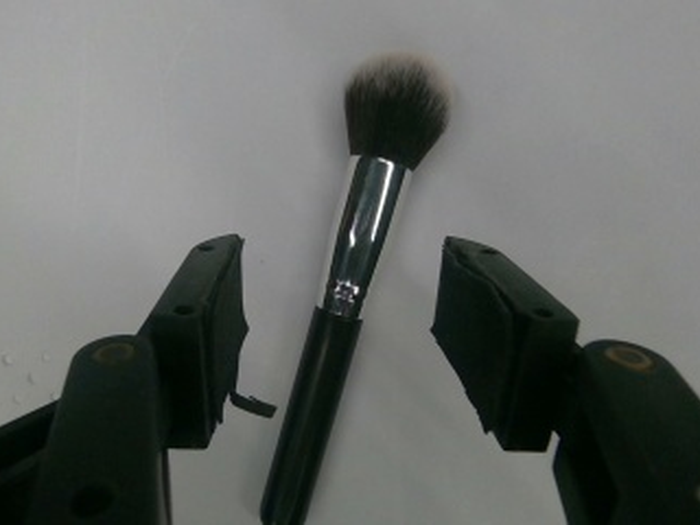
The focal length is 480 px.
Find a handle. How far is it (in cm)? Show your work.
Location: (322, 368)
Edge pixels: (288, 415), (332, 427)
Size in the image = sqrt((332 - 288)^2 + (427 - 415)^2) = 46 px
True size: about 1.5 cm
Distance from the camera = focal length * true size / size in the image = 480 * 1.5 / 46 = 15.7 cm
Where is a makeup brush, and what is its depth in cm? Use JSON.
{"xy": [394, 90], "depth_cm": 14.3}
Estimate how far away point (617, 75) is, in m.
0.162
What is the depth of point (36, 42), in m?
0.170
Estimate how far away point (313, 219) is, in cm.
16.8
